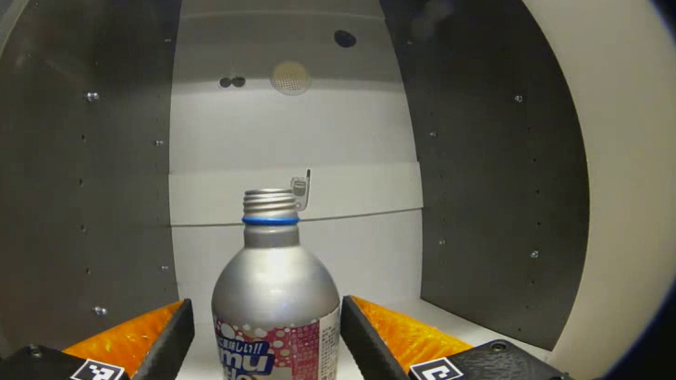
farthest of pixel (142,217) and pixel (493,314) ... pixel (493,314)
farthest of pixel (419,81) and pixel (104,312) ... pixel (419,81)
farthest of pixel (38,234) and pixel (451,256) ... pixel (451,256)
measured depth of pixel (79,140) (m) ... 0.123
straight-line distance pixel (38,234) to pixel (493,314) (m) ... 0.379
